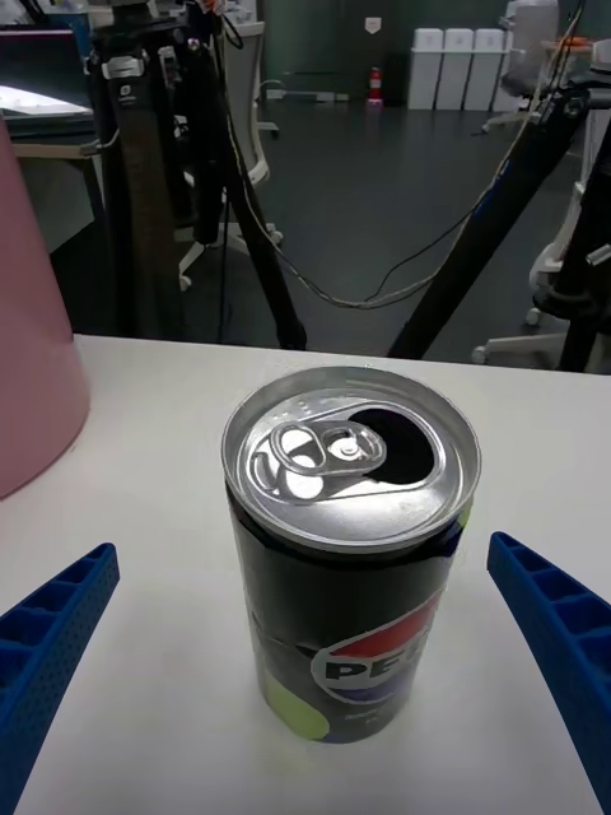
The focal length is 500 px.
| the can real width | 47 millimetres. |
